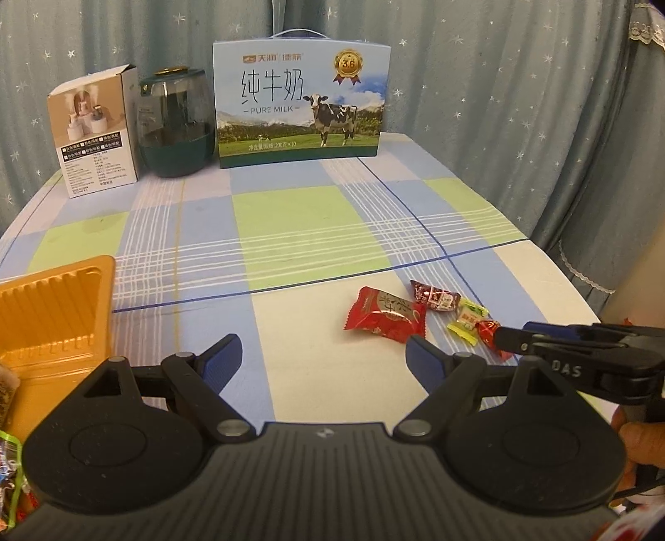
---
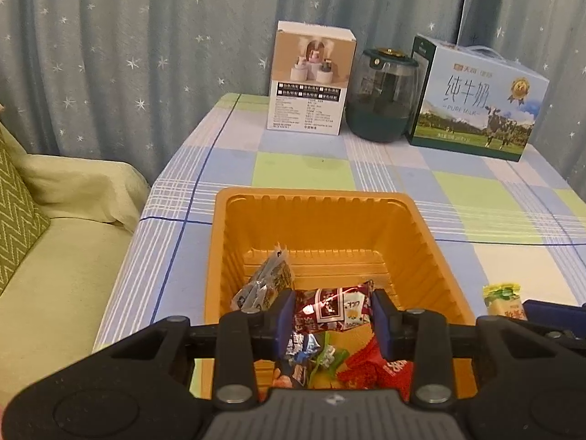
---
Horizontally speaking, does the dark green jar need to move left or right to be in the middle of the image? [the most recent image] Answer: left
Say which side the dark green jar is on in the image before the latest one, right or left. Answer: left
